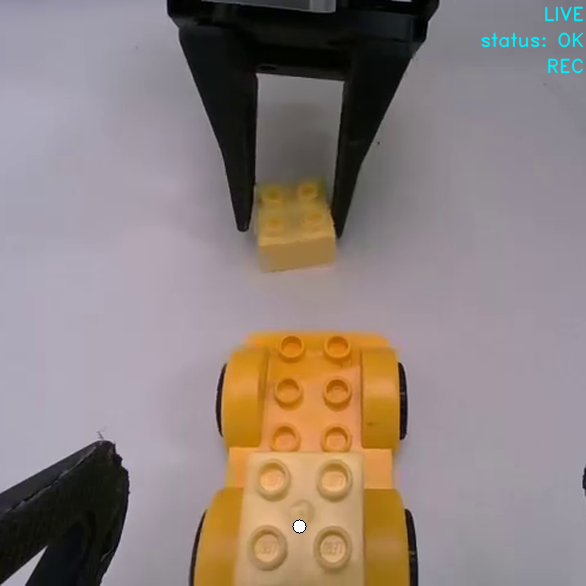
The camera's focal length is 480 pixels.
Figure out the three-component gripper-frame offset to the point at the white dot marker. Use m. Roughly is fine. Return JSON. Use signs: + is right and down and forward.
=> {"right_m": -0.01, "down_m": 0.03, "forward_m": 0.01}
